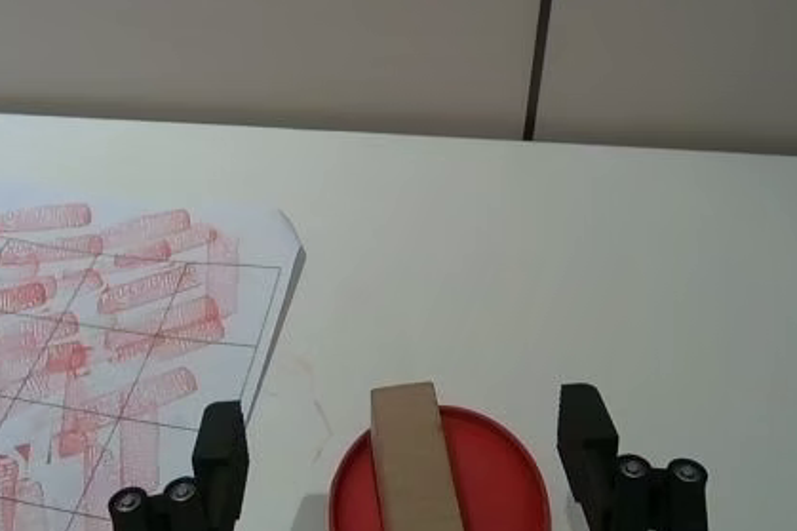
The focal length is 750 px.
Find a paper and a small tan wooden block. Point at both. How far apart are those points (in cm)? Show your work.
Paper: at (0, 354), depth: about 27.0 cm
Small tan wooden block: at (419, 509), depth: about 19.0 cm
Gap across the image: about 15.0 cm
Depth gap = 27.0 - 19.0 = 8.0 cm
Straight-line distance = sqrt(gap across the image^2 + depth gap^2) = sqrt(15.0^2 + 8.0^2) = 17.0 cm
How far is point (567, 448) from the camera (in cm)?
16.6
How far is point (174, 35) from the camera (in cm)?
32.0
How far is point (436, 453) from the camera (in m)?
0.198
